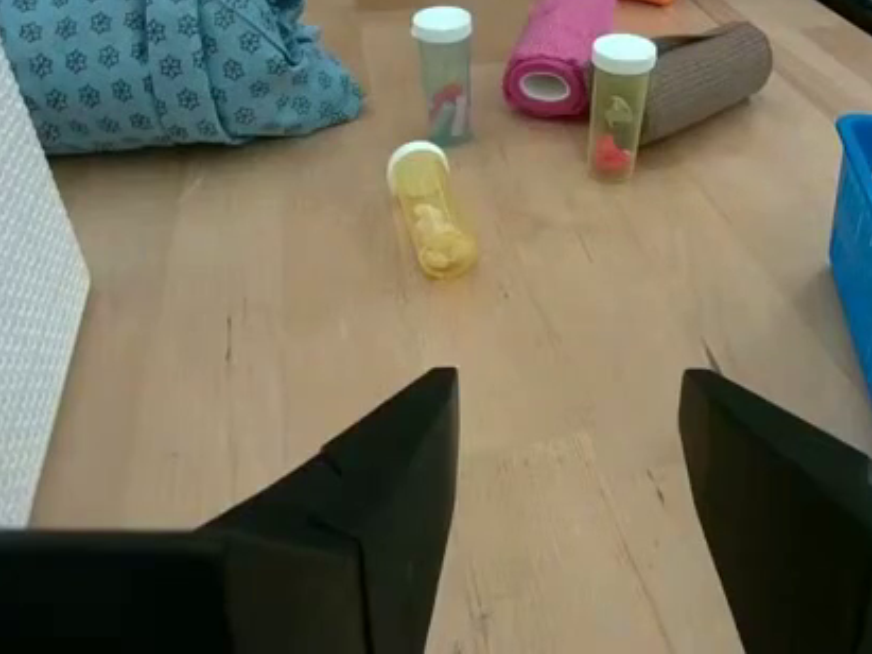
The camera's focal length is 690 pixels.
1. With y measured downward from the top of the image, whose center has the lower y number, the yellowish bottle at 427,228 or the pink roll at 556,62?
the pink roll
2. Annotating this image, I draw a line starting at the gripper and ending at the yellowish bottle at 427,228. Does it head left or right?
left
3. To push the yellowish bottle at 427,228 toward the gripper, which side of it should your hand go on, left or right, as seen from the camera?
left
